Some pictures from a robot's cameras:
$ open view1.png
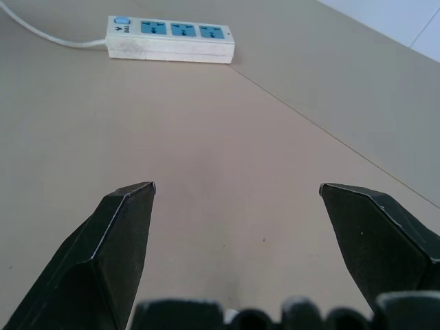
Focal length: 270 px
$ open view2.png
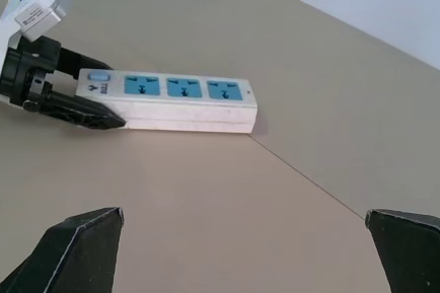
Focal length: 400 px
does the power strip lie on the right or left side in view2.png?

left

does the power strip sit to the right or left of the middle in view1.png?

left

